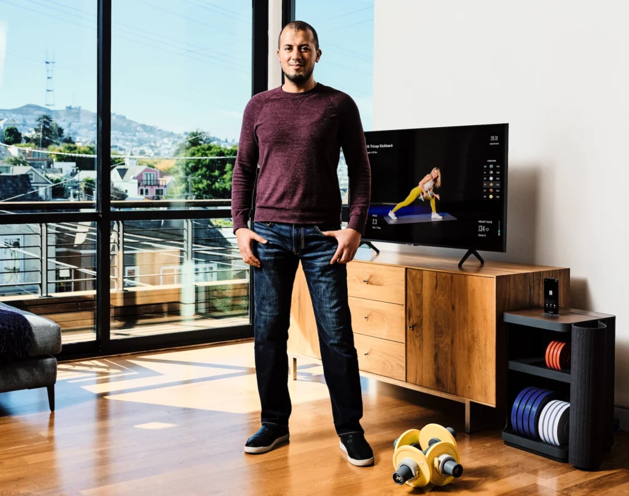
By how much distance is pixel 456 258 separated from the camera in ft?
11.5

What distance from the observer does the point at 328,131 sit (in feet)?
8.38

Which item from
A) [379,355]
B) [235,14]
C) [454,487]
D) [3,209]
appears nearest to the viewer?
[454,487]

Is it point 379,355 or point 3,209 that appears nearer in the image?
point 379,355

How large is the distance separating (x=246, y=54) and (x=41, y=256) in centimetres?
183

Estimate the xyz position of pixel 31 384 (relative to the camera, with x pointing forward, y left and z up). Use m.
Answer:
(3.12, 1.18, -0.57)

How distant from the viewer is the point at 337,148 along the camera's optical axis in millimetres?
2627

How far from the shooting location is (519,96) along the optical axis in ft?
10.9

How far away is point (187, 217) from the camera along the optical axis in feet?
15.1

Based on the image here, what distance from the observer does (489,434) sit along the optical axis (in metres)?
2.92

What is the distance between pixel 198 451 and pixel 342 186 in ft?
7.46

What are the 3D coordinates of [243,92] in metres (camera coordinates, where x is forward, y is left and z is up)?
(4.83, 0.46, 1.01)

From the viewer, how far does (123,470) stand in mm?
2473

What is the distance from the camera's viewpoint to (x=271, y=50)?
4.86m

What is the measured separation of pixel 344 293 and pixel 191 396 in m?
1.19

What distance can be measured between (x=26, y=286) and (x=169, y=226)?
3.00ft

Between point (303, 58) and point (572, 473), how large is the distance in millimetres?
1668

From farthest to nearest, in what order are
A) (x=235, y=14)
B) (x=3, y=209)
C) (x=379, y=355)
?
(x=235, y=14)
(x=3, y=209)
(x=379, y=355)

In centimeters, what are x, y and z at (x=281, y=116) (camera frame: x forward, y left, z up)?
(258, 12, 45)

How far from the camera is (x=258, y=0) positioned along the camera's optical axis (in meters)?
4.80

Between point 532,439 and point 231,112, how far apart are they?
2901mm

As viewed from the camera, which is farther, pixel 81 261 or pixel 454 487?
pixel 81 261

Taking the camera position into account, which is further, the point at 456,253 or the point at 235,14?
the point at 235,14
